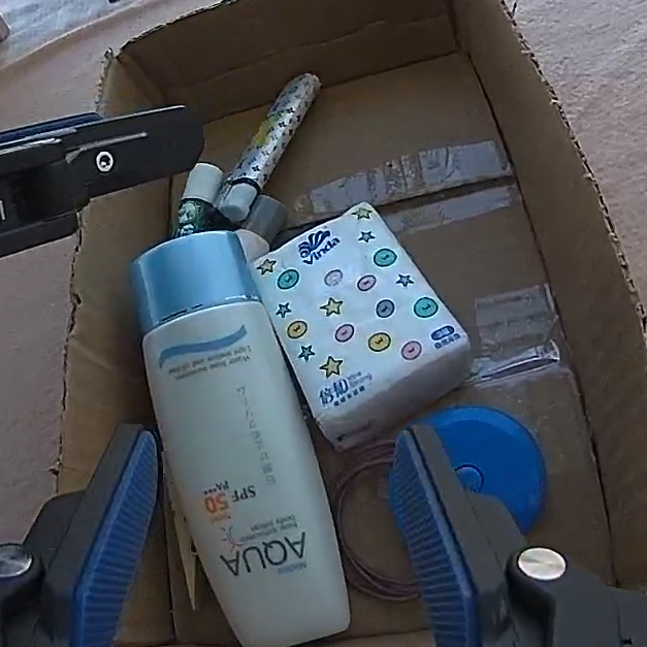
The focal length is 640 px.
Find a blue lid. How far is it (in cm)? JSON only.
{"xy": [197, 270], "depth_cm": 21.9}
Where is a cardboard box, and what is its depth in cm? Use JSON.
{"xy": [438, 121], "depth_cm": 26.9}
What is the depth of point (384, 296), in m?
0.21
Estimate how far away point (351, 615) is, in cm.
19.0
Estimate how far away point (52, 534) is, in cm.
8.4
